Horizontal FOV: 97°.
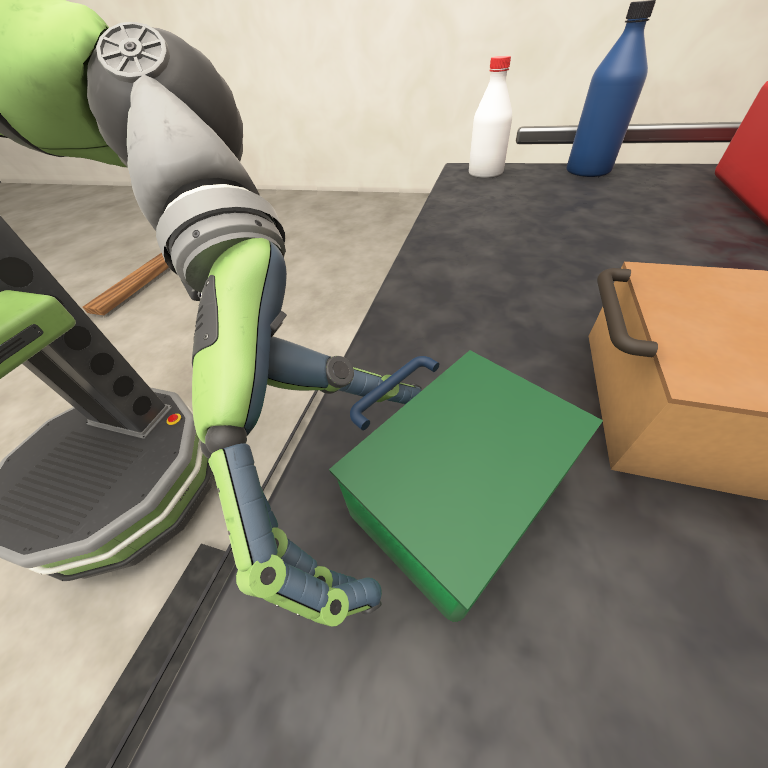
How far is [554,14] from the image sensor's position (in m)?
2.189

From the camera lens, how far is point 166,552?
1133 mm

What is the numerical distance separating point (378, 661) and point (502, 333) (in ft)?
1.011

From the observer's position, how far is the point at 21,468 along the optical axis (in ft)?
3.571

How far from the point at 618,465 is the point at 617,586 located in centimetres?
8.3

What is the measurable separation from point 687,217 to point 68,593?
5.941ft

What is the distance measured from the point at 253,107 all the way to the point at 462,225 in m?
3.597

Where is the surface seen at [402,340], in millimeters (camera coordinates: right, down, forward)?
(20, -48, 376)

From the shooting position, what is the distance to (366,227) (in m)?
2.758

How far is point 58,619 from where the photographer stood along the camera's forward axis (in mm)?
1023

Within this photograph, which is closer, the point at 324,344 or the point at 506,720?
the point at 506,720

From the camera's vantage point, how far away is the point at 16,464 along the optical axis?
43.33 inches

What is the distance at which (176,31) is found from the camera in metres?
2.812

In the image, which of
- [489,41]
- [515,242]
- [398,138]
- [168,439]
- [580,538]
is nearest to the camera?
[580,538]

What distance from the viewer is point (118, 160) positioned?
221 mm

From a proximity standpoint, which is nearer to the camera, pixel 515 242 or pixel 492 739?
pixel 492 739

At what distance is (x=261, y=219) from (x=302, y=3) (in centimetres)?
358.4

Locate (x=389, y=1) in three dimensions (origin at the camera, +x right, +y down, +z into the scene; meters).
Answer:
(0.038, -2.650, 2.351)

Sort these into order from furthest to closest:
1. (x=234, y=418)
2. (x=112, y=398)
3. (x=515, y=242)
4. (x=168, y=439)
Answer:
1. (x=168, y=439)
2. (x=112, y=398)
3. (x=515, y=242)
4. (x=234, y=418)

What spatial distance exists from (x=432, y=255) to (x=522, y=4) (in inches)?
116.09

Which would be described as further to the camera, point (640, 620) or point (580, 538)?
point (580, 538)

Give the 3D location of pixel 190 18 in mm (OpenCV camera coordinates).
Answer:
(-1554, -2935, 2725)

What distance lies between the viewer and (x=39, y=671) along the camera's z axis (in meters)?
0.941
